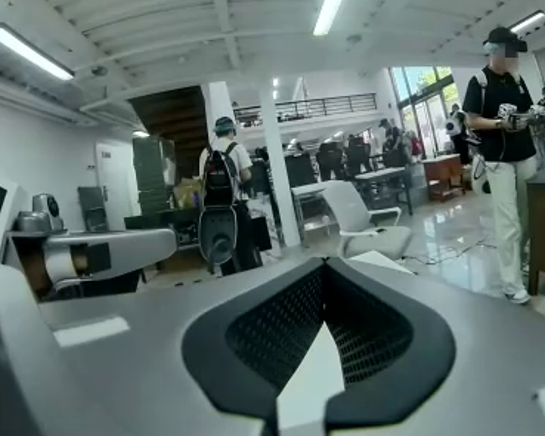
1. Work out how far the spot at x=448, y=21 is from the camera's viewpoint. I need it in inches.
Roughly 65.6 in.
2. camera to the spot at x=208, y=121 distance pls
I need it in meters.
Roughly 3.093 m.
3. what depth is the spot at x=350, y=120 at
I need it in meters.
Roughly 4.401 m.
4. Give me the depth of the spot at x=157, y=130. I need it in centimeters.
Roughly 382.1 cm.
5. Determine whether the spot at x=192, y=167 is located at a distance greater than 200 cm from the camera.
Yes.
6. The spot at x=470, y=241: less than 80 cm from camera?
No.
